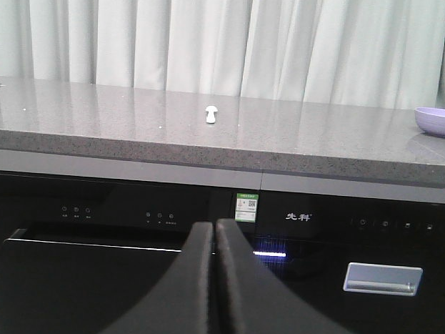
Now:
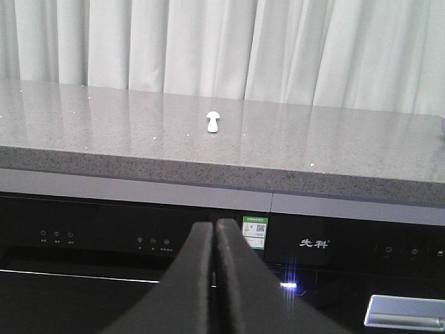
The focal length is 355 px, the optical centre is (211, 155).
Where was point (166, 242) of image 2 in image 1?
[171, 216]
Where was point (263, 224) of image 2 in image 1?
[254, 200]
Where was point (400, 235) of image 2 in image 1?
[372, 209]
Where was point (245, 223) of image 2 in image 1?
[238, 199]
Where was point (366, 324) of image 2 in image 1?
[344, 289]
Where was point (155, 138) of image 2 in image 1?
[160, 127]
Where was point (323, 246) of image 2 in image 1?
[306, 219]
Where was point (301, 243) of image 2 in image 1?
[287, 217]
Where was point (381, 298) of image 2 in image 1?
[357, 266]
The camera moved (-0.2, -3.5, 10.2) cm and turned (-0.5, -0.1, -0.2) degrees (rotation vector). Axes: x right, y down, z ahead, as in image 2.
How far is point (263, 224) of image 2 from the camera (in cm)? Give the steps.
In image 1: (254, 200)
Lens distortion: small
With the camera's turn undone = (254, 200) rotated by (0.5, 0.1, 0.2) degrees = (254, 197)
Disparity in y = 197 - 224 = -27 px
Pixels from centre = 197 - 155 = 42 px
Depth = (focal length * move down - pixels from centre * move ahead) / disparity = (355 * (-3.5) - 42 * 10.2) / (-27) = (-1242.5 - 428.4) / (-27) = -1670.9 / (-27) = 61.9 cm
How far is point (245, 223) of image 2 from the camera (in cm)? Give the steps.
In image 1: (238, 199)
Lens distortion: small
With the camera's turn undone = (238, 199) rotated by (0.5, 0.1, 0.2) degrees = (238, 196)
Disparity in y = 196 - 223 = -27 px
Pixels from centre = 196 - 155 = 41 px
Depth = (focal length * move down - pixels from centre * move ahead) / disparity = (355 * (-3.5) - 41 * 10.2) / (-27) = (-1242.5 - 418.2) / (-27) = -1660.7 / (-27) = 61.5 cm
